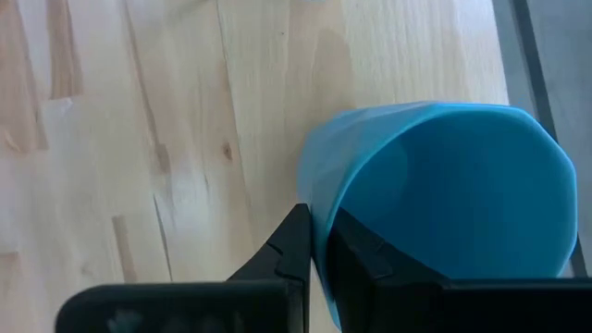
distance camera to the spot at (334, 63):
19.9 cm
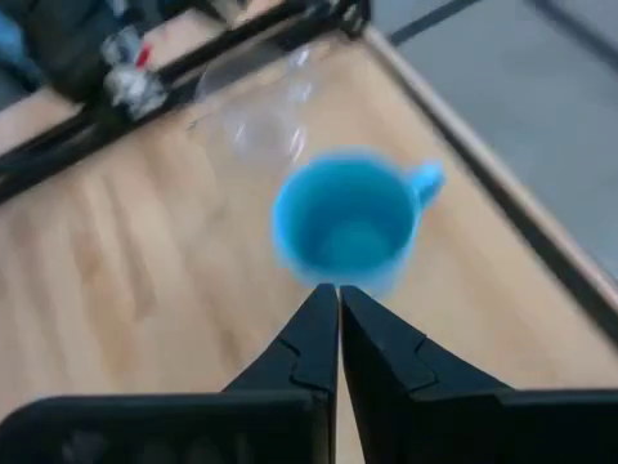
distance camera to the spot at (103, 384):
49.0 cm
